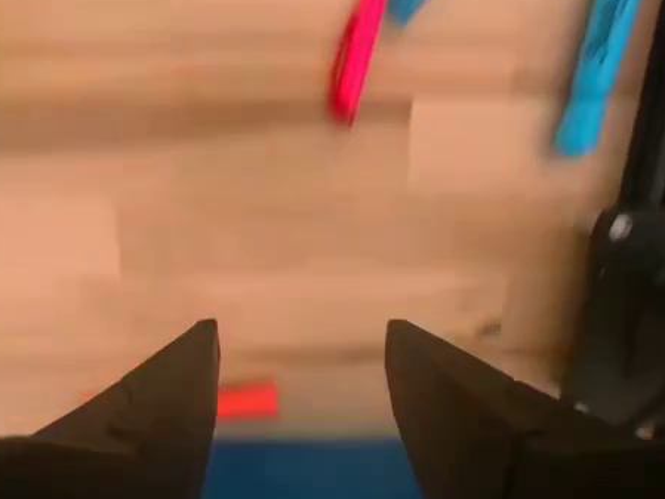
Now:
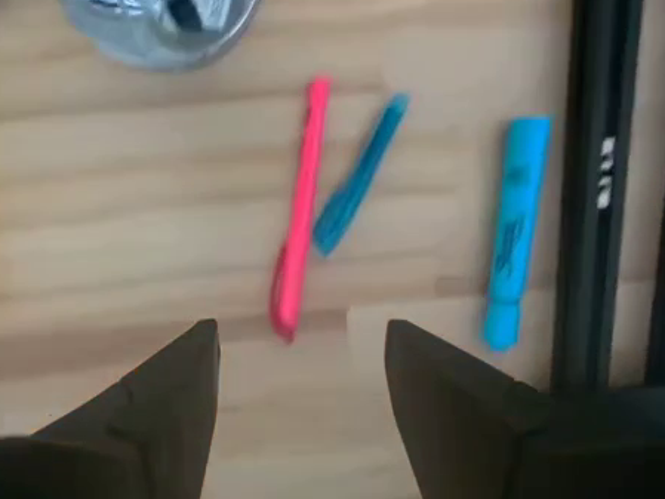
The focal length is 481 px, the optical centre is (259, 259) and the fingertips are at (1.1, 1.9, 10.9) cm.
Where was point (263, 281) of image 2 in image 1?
[325, 56]
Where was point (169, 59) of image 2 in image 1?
out of view
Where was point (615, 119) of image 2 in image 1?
out of view
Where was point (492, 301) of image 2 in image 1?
[576, 94]
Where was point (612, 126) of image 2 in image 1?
out of view
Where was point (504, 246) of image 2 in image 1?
[601, 28]
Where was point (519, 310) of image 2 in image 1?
[604, 103]
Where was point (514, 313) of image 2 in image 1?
[599, 108]
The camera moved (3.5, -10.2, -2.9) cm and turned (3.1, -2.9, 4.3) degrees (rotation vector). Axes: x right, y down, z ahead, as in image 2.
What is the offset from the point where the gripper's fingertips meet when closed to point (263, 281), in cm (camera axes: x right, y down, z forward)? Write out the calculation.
In image 1: (325, 56)
Lens distortion: small
With the camera's turn undone = (325, 56) rotated by (-3.1, 2.9, -4.3) degrees = (334, 79)
Shift in y = 79 - 281 = -202 px
Pixels from centre = 79 - 259 = -180 px
Depth = (focal length * move down - pixels from centre * move ahead) / shift = (481 * (-10.2) - (-180) * (-2.9)) / (-202) = (-4906.2 - 522) / (-202) = -5428.2 / (-202) = 26.9 cm
Right of the camera = (x - centre x) * depth / focal length = (263 - 259) * 26.9 / 481 = 0.2 cm
Down from the camera = (y - centre y) * depth / focal length = (281 - 259) * 26.9 / 481 = 1.2 cm
From the fingertips = (right, down, depth) - fingertips = (0.2, 1.2, 26.9) - (1.1, 1.9, 10.9) = (-0.9, -0.7, 16.0) cm
Between the fingers? no
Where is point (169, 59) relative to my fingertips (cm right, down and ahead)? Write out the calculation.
In image 1: out of view, so can't triangulate
Depth ~ 22.4 cm
Right of the camera = (x - centre x) * depth / focal length = (169 - 259) * 22.4 / 481 = -4.2 cm
Down from the camera = (y - centre y) * depth / focal length = (59 - 259) * 22.4 / 481 = -9.3 cm
From the fingertips = (right, down, depth) - fingertips = (-4.2, -9.3, 22.4) - (1.1, 1.9, 10.9) = (-5.3, -11.2, 11.5) cm
Between the fingers? no
